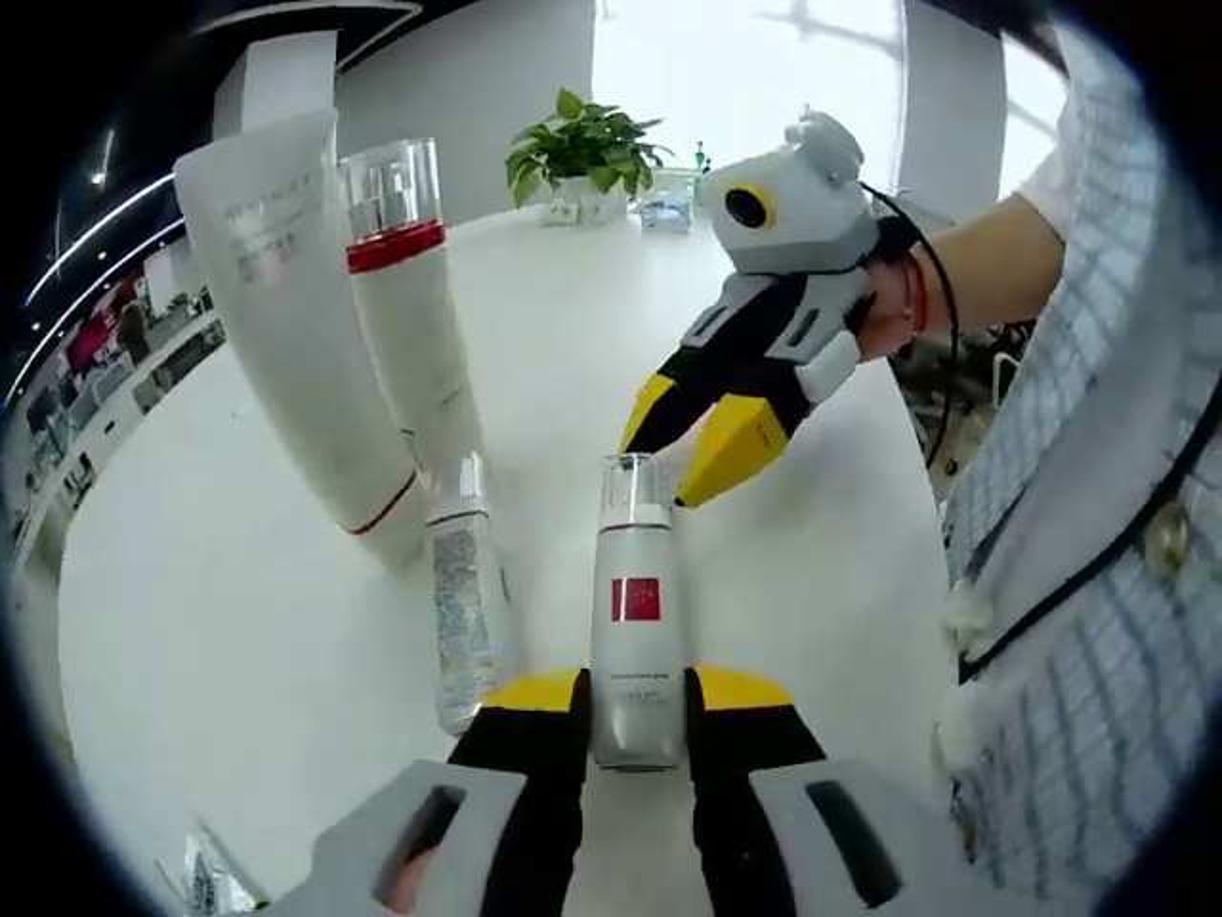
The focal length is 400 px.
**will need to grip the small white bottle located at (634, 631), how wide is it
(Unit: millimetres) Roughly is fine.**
roughly 29 mm

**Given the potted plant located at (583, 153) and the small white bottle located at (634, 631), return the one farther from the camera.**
My answer is the potted plant.

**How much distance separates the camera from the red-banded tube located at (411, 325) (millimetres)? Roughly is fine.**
About 146 mm.

